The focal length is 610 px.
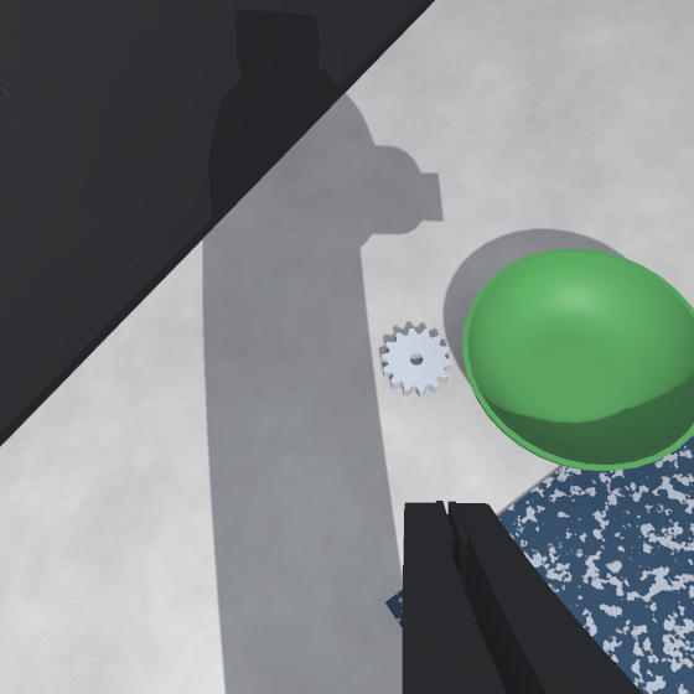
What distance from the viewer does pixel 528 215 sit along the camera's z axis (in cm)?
43.0

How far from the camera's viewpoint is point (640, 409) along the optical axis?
1.161 ft

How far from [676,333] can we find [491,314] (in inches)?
4.18

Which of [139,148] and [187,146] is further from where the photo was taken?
[187,146]

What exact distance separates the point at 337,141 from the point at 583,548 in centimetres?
33.3

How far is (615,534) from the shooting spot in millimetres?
333

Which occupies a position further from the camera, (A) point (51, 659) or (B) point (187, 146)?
(B) point (187, 146)

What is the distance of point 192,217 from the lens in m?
0.502

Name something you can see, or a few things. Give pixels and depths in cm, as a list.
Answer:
- gear (414, 373): 37.4 cm
- bowl (584, 360): 37.4 cm

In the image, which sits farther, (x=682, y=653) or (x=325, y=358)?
(x=325, y=358)

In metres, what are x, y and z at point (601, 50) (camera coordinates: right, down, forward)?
(0.208, -0.242, 0.494)

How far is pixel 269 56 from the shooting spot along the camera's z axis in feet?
1.558

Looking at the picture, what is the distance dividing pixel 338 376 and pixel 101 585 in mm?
183

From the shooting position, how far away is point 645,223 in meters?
0.420

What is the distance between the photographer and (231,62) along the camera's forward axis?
444 mm

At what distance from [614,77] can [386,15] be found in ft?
0.742

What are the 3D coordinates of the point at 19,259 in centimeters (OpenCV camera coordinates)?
(-20.7, -5.5, 38.3)

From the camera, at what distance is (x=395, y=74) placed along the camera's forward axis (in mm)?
498
